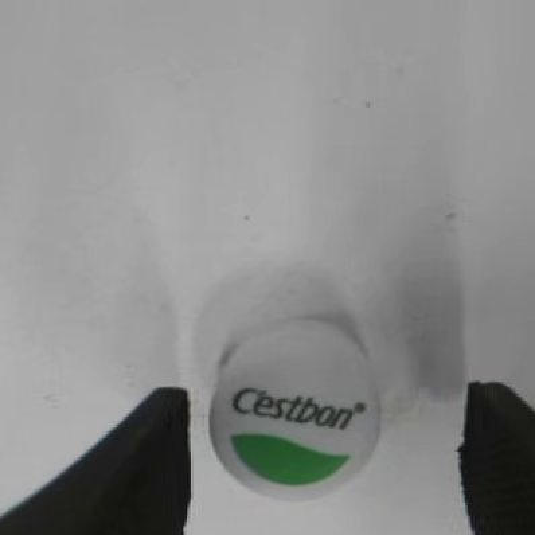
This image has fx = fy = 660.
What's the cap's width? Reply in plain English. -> Edge to edge, the cap spans 2.8 centimeters.
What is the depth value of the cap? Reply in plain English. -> From the lens, the cap is about 10.8 centimeters away.
